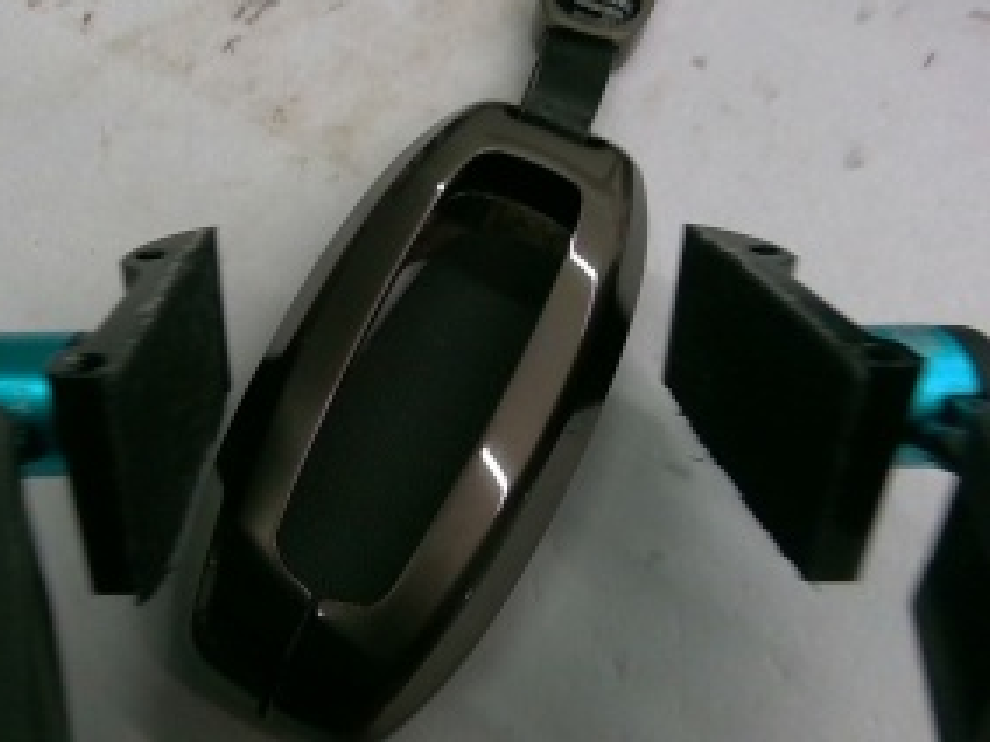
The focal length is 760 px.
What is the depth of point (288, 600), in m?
0.083
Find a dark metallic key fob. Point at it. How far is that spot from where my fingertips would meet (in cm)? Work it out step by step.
Where the fingertips would meet: pixel (447, 365), depth ~ 11.2 cm
Dark metallic key fob: pixel (411, 428), depth ~ 9.4 cm
Ahead = object depth - fingertip depth = 9.4 - 11.2 = -1.8 cm
Right of the fingertips ~ -0.6 cm
Down from the fingertips ~ 0.7 cm
Total distance = sqrt(ahead**2 + right**2 + down**2) = sqrt((-1.8)**2 + (-0.6)**2 + 0.7**2) = 2.0 cm
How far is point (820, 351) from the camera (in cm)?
7.1
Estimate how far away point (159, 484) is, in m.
0.076
